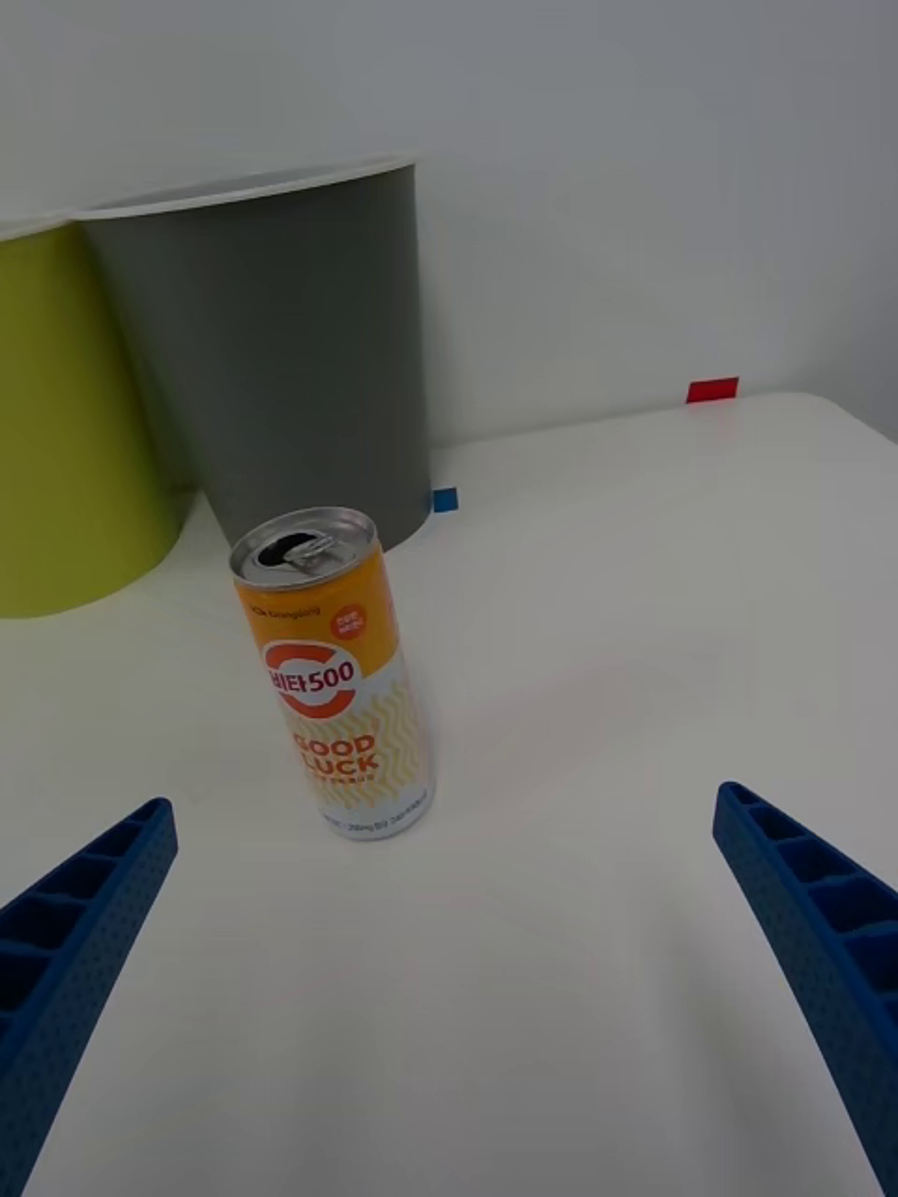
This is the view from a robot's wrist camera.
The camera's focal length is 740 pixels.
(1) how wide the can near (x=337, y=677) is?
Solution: 47 mm
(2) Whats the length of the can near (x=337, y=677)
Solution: 138 mm
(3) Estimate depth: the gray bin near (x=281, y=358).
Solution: 411 mm
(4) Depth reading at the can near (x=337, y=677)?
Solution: 256 mm
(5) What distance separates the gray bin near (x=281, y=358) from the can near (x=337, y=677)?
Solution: 231 mm
